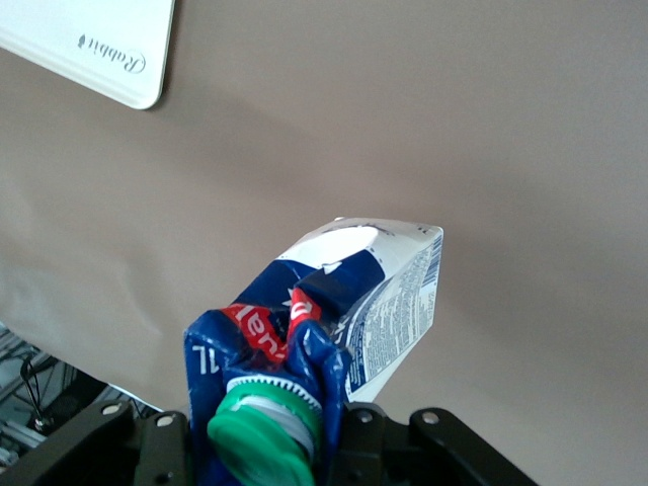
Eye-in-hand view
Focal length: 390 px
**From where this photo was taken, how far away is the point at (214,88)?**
17.8 in

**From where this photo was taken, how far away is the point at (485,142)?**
16.2 in

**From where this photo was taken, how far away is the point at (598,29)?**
13.6 in

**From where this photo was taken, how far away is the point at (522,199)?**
16.9 in

